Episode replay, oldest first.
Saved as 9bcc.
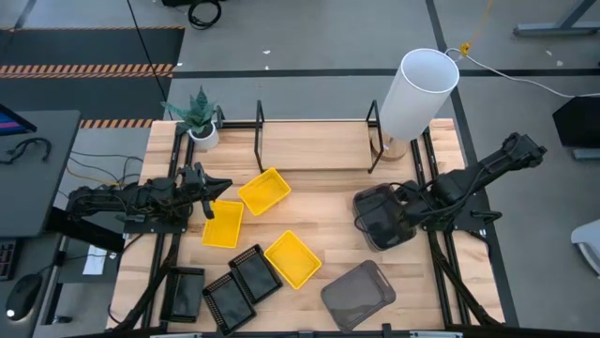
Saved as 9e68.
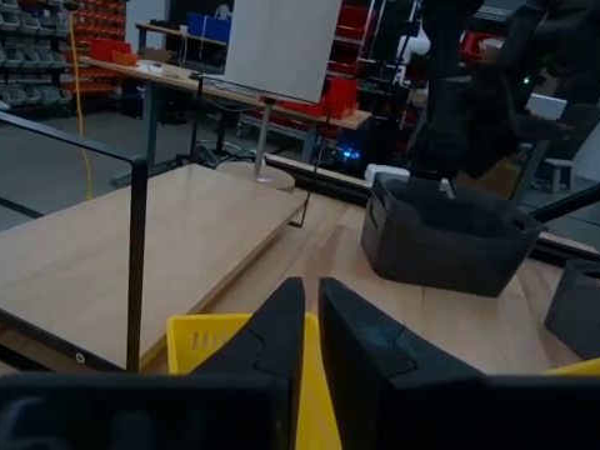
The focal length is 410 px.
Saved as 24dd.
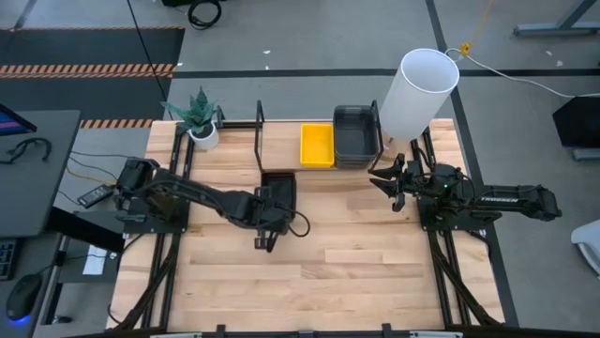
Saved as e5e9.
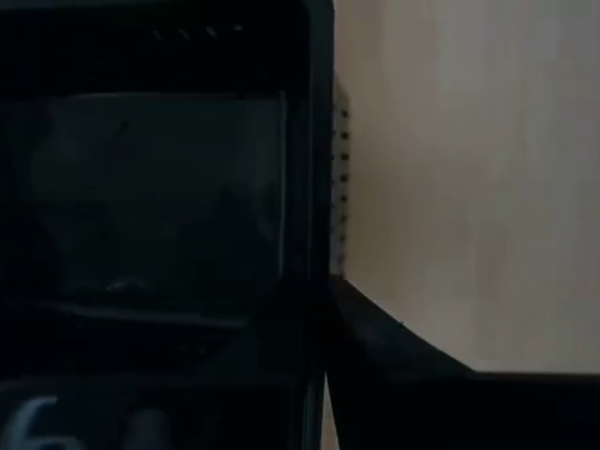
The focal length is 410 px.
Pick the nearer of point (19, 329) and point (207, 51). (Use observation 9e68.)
Point (19, 329)
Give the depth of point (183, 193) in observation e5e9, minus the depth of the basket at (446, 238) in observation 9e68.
-30.3 cm
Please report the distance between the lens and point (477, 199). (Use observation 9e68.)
58.8 cm
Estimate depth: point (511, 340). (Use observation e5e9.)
19.4 cm
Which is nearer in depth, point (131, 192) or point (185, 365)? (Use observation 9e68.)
Point (131, 192)
